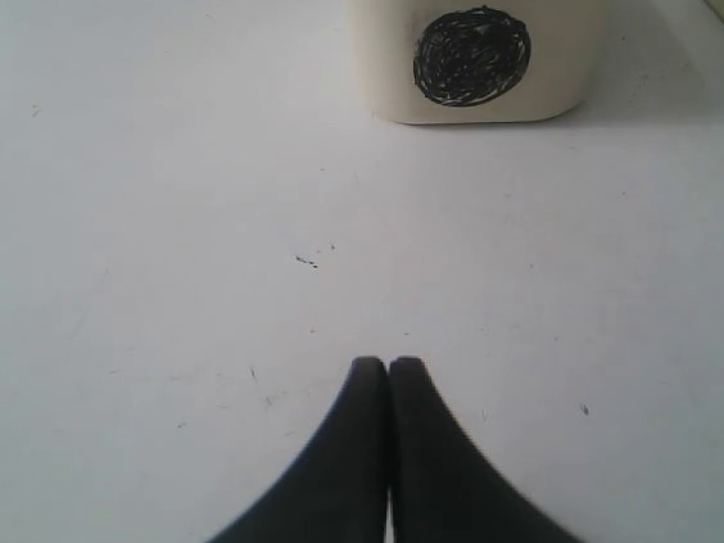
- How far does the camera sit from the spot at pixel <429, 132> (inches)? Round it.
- About 16 inches.
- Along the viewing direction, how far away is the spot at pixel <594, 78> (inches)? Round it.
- About 17 inches.
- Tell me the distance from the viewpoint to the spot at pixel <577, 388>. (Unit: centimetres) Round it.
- About 26 centimetres.
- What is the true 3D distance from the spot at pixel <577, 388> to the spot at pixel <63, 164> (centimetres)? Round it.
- About 32 centimetres.
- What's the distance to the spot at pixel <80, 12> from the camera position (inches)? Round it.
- About 22 inches.
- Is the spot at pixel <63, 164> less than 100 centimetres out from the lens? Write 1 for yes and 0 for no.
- 1
